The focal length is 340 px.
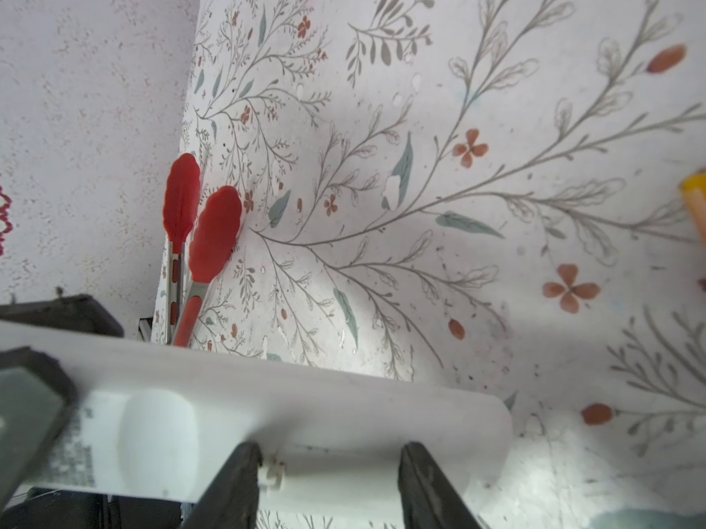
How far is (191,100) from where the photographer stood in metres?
0.408

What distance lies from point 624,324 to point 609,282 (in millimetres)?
12

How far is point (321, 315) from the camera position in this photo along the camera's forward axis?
8.01 inches

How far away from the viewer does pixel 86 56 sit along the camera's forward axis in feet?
1.340

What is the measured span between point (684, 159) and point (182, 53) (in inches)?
22.35

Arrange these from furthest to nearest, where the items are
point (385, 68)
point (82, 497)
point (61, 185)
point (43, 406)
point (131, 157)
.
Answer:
point (131, 157)
point (61, 185)
point (82, 497)
point (385, 68)
point (43, 406)

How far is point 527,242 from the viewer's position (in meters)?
0.124

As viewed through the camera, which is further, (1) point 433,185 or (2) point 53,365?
(1) point 433,185

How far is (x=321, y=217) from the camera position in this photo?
208 mm

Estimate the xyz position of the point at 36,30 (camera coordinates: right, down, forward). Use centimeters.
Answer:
(-37.3, -25.8, 37.4)

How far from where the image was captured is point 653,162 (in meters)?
0.102

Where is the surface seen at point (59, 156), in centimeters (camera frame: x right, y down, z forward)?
(-38.5, -13.3, 41.7)

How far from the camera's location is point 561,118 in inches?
4.68

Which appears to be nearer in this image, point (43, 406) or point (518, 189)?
point (43, 406)

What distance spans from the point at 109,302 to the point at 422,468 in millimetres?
581

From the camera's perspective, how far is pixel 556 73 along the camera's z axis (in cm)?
12.1

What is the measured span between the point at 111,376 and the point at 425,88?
0.160 meters

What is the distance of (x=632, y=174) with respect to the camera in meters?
0.105

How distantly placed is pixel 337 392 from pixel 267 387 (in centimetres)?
2.0

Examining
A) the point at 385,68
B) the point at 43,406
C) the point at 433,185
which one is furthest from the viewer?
the point at 385,68

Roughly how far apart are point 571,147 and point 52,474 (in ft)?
0.603

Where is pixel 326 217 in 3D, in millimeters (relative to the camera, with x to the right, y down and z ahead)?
(-17, -27, 205)

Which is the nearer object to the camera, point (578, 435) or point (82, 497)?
point (578, 435)
